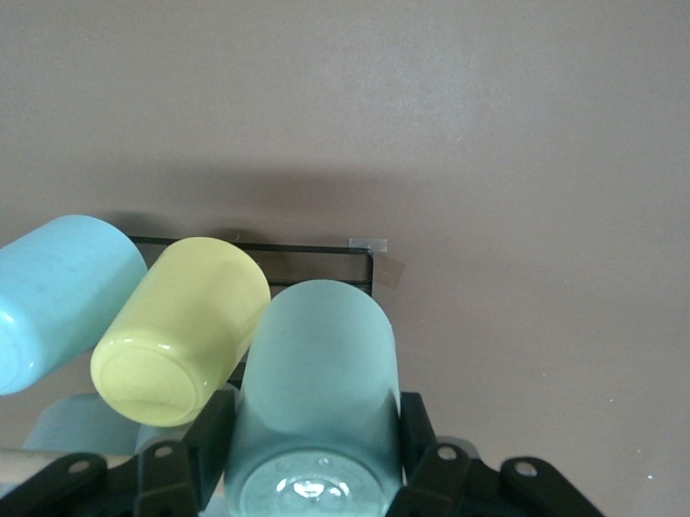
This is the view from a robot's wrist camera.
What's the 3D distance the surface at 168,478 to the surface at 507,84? 12.1 in
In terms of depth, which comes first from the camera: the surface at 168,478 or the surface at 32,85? the surface at 168,478
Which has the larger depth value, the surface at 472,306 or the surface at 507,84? the surface at 472,306
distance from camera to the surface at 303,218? 12.9 in
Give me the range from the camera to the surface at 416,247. 13.1 in
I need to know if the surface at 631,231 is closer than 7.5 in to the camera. no
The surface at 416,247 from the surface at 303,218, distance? 3.6 in
